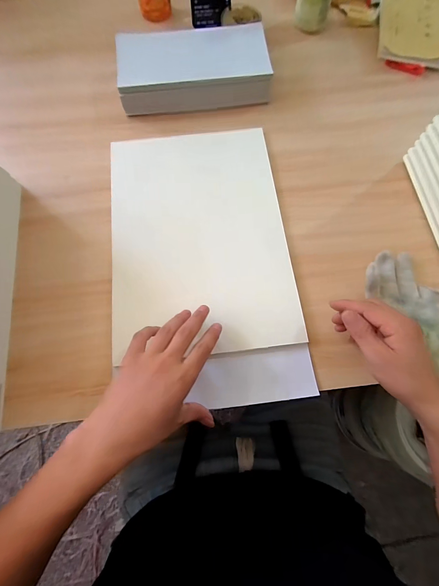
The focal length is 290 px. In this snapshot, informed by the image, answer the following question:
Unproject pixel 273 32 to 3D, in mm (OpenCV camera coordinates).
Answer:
(107, -519, 577)

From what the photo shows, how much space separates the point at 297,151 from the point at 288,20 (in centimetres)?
33.6

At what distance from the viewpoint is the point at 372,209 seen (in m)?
0.464

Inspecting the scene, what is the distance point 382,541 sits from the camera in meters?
1.028

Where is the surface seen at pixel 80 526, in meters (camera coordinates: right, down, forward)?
(-0.482, 0.805, 1.000)

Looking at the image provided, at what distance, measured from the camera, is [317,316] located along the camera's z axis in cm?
40.7

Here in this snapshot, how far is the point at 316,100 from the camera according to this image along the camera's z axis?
0.531 m

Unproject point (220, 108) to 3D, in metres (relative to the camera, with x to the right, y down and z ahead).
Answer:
(0.001, -0.339, 0.532)

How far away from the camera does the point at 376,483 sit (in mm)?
1014

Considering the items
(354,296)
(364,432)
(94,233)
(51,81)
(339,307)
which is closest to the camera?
(339,307)

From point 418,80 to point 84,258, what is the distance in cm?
67.8

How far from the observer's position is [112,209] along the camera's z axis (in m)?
0.451

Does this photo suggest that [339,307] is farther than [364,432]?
No

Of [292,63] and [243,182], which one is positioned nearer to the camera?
[243,182]

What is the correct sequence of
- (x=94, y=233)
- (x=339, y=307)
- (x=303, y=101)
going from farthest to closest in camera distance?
(x=303, y=101), (x=94, y=233), (x=339, y=307)

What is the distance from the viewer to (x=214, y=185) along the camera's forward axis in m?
0.456

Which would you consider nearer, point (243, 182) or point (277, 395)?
point (277, 395)

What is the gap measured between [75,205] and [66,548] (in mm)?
1158

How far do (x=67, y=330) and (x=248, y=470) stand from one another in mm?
357

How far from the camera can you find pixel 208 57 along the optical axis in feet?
1.646

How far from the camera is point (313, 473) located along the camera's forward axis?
0.463 metres

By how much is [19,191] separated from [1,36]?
50.3cm

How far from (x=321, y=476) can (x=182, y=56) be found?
28.92 inches
